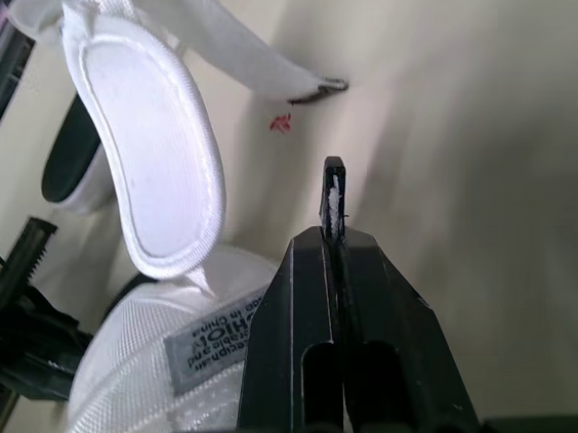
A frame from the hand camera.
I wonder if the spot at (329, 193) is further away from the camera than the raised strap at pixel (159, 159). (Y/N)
N
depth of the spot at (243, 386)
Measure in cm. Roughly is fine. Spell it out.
Six centimetres
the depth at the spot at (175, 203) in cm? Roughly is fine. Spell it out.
Thirteen centimetres
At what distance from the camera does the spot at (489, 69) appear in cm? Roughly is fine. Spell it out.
Thirteen centimetres
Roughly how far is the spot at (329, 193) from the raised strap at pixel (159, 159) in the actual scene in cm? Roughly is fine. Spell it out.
Seven centimetres
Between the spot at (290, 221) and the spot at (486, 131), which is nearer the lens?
The spot at (486, 131)
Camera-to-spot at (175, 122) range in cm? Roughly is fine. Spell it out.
Twelve centimetres
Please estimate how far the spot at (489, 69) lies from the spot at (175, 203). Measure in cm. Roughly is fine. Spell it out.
Eleven centimetres
